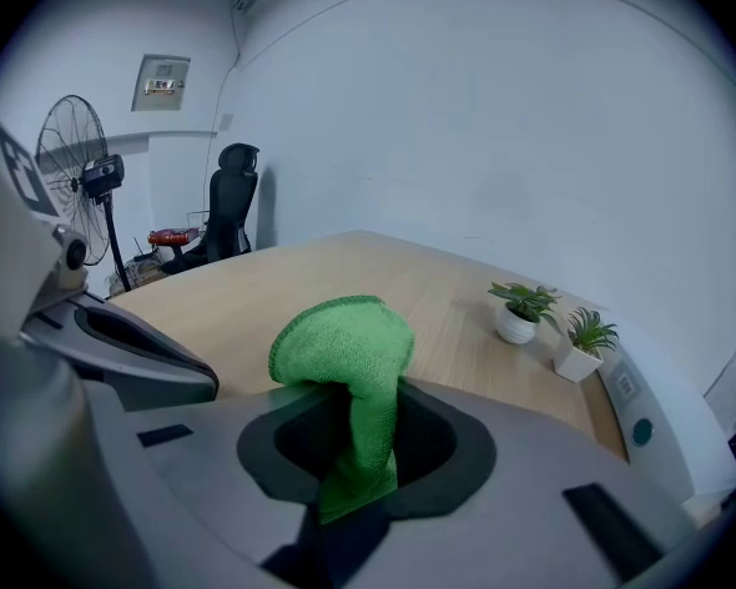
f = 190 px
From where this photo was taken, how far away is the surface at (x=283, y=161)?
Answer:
103.1 centimetres, roughly.
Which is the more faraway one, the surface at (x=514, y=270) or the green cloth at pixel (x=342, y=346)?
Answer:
The surface at (x=514, y=270) is the more distant one.
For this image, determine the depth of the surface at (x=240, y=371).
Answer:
15.2 centimetres.
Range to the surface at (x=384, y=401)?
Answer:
That's 7.9 centimetres.
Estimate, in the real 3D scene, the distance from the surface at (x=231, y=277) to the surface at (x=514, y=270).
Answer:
Roughly 80.7 centimetres.
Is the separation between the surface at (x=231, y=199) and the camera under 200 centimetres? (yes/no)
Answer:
yes
